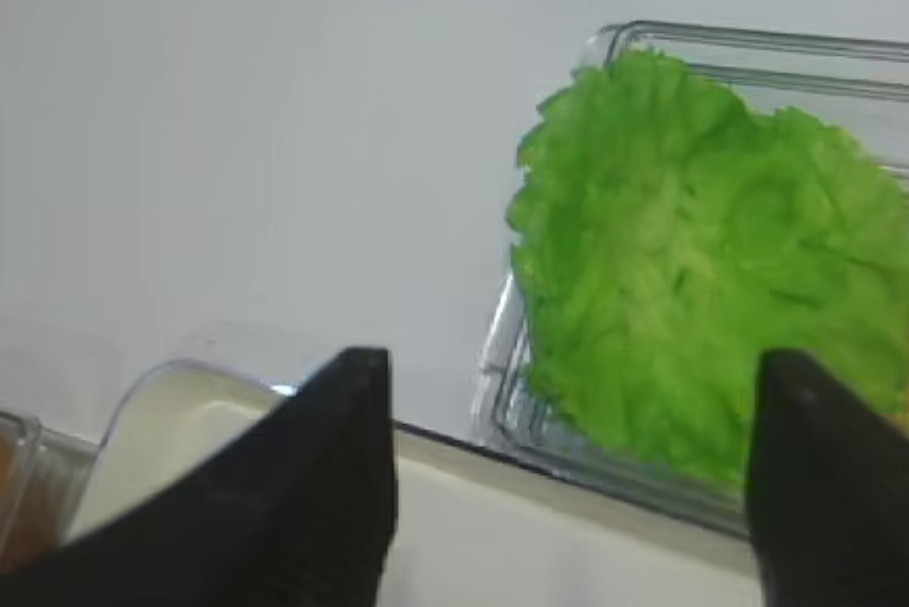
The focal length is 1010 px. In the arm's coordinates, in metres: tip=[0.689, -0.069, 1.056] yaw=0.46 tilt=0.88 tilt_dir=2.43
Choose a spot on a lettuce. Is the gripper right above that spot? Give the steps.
Lettuce: at (701, 234)
Where the gripper would land: (867, 565)
Error right in the image ≈ -0.032 m
Error up in the image ≈ 0.094 m
Image right, in the arm's axes = (cos(yaw), sin(yaw)) = (cos(0.46), sin(0.46)) = (0.896, 0.444)
Image up, in the arm's axes = (-sin(yaw), cos(yaw)) = (-0.444, 0.896)
Move = error right × image right + error up × image up = -0.032 × (0.896, 0.444) + 0.094 × (-0.444, 0.896) = (-0.070, 0.070) m
New position = tip + move = (0.689, -0.069) + (-0.070, 0.070) = (0.619, 0.001) m
Distance to move = √((-0.070)² + 0.070²) = 0.099 m
Lined up (within 0.02 m)? 0.099 ≥ 0.02, so no
